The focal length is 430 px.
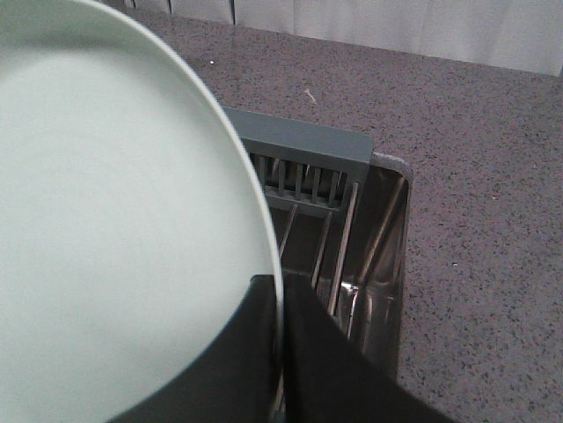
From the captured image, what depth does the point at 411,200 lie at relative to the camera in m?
0.35

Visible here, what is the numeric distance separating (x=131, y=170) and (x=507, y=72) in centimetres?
45.3

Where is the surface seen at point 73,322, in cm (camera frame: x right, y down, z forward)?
(-7.3, 4.4, 15.6)

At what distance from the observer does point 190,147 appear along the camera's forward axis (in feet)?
0.46

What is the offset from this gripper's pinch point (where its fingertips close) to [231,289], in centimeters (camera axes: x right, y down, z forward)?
(-1.5, -0.1, 1.7)

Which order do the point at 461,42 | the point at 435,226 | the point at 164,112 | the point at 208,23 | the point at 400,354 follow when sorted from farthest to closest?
the point at 208,23 > the point at 461,42 > the point at 435,226 > the point at 400,354 > the point at 164,112

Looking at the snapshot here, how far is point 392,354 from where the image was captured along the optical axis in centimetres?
26.6

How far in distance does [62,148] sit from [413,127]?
0.33 m

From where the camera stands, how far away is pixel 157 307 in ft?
0.48

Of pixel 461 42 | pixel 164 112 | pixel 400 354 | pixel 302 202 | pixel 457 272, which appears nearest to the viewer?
pixel 164 112

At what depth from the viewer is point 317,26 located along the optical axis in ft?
1.66

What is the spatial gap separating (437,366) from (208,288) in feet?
0.58

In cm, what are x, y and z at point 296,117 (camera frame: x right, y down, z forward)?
(1.5, -7.5, 41.5)

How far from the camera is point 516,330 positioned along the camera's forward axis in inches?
10.75

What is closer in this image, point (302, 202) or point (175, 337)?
point (175, 337)

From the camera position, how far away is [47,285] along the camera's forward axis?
0.16 metres

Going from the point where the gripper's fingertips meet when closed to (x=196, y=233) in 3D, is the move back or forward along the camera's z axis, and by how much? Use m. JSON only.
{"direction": "forward", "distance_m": 0.020}

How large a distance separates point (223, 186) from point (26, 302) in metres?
0.09

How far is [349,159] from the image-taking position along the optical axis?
37.2cm

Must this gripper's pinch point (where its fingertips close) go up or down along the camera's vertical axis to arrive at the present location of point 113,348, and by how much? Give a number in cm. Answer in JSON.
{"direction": "down", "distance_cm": 2.2}

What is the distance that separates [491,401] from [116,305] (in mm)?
210

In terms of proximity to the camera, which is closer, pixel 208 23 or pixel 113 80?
pixel 113 80

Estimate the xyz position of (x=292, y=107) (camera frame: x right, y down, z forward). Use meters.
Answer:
(0.011, -0.086, 0.424)

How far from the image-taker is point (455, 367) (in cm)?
25.7

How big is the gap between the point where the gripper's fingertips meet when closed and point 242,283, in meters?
0.02

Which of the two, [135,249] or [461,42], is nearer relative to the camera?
[135,249]

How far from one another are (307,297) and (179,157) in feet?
0.22
